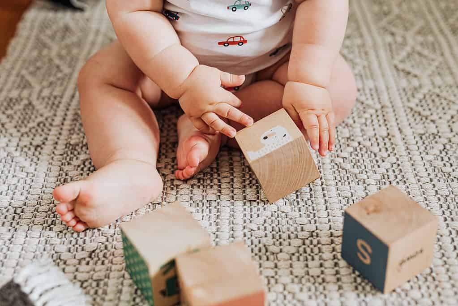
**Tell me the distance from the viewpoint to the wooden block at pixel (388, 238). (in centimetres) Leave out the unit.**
68.7

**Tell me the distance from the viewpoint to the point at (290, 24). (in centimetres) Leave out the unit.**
90.1

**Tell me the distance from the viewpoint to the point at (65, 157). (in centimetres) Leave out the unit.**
88.7

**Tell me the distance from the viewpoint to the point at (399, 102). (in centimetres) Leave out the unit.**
95.3

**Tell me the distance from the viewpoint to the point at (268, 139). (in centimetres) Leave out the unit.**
79.8

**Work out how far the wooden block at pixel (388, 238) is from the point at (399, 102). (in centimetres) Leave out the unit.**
30.1

